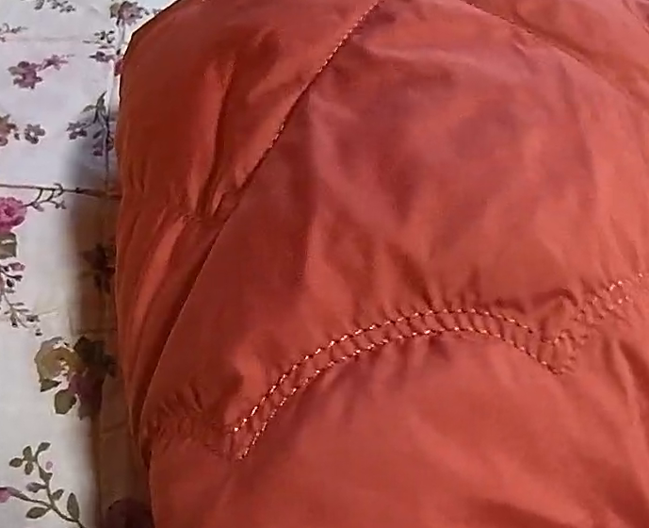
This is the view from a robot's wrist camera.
### distance camera the spot at x=62, y=359
[centimetres] Digits only.
14.4

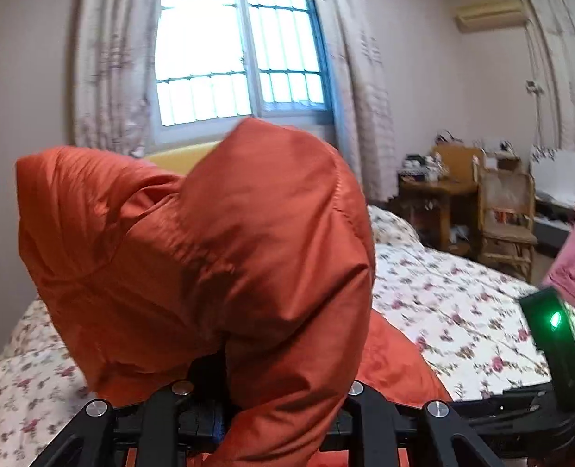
### distance camera the spot at x=439, y=322
[centimetres] Digits only.
37.3

